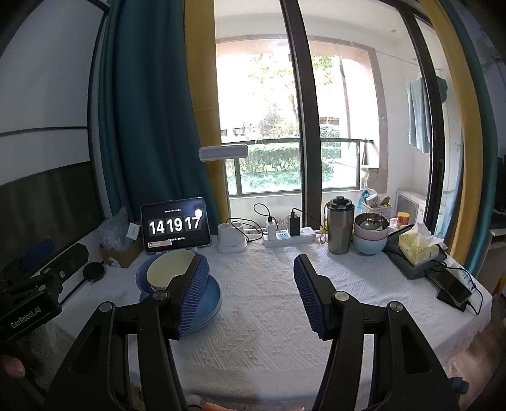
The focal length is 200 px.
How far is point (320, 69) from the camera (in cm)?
175.2
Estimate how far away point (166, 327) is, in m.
0.063
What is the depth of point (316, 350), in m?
0.263
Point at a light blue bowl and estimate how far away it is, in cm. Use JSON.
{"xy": [369, 247], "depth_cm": 48.5}
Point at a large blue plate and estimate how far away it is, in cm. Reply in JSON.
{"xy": [209, 304], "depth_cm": 39.0}
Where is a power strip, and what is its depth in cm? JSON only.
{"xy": [283, 239], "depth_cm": 65.0}
